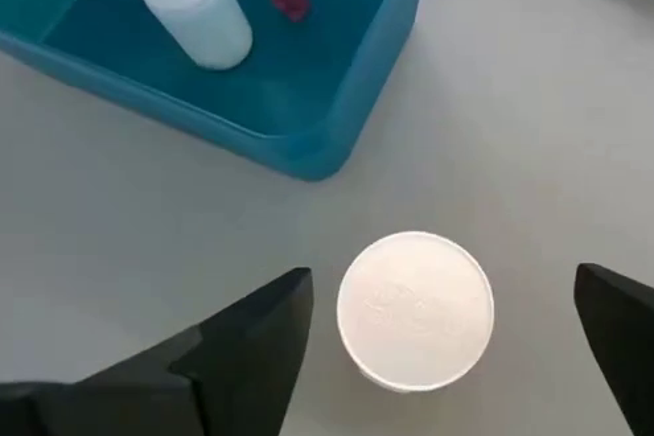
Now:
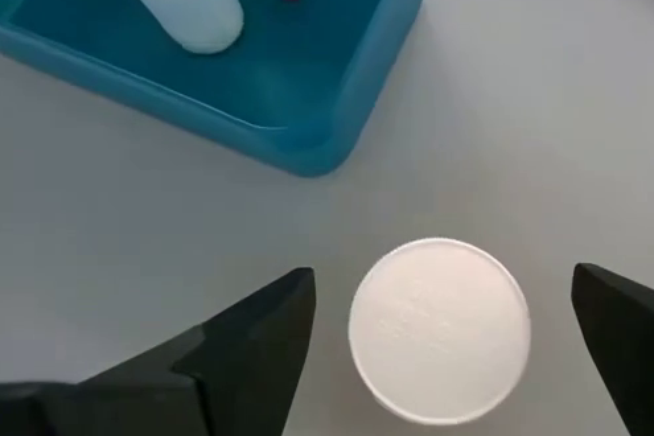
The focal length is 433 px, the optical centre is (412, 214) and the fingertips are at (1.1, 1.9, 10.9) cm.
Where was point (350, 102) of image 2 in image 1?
[346, 112]
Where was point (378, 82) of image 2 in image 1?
[373, 95]
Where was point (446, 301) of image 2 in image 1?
[421, 285]
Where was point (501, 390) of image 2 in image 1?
[467, 364]
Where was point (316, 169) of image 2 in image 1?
[316, 174]
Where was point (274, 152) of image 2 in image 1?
[277, 158]
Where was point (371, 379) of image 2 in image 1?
[356, 352]
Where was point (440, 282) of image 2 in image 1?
[416, 269]
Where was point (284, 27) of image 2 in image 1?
[289, 45]
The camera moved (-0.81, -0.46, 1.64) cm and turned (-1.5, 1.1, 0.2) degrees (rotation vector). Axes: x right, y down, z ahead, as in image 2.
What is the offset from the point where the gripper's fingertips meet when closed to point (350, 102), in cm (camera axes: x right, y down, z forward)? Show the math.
In image 1: (346, 112)
Lens distortion: small, but the parallax is too slight for a reliable depth
Depth by eye ~ 13.8 cm
Right of the camera = (x - centre x) * depth / focal length = (350 - 412) * 13.8 / 433 = -2.0 cm
Down from the camera = (y - centre y) * depth / focal length = (102 - 214) * 13.8 / 433 = -3.6 cm
Offset = (right, down, depth) - fingertips = (-2.0, -3.6, 13.8) - (1.1, 1.9, 10.9) = (-3.1, -5.5, 2.9) cm
Between the fingers? no
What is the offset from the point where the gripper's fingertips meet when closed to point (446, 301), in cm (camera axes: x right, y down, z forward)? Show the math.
In image 1: (421, 285)
Lens distortion: small
Without the rotation = (421, 285) rotated by (1.5, -1.1, -0.2) degrees = (413, 273)
Shift in x = 413 - 446 = -33 px
Pixels from centre = 413 - 412 = 1 px
Depth = (focal length * move right - pixels from centre * move ahead) / shift = (433 * (-0.81) - 1 * 1.64) / (-33) = (-350.73 - 1.64) / (-33) = -352.37 / (-33) = 10.7 cm
Right of the camera = (x - centre x) * depth / focal length = (446 - 412) * 10.7 / 433 = 0.8 cm
Down from the camera = (y - centre y) * depth / focal length = (301 - 214) * 10.7 / 433 = 2.1 cm
Offset = (right, down, depth) - fingertips = (0.8, 2.1, 10.7) - (1.1, 1.9, 10.9) = (-0.3, 0.2, -0.2) cm
Between the fingers? yes
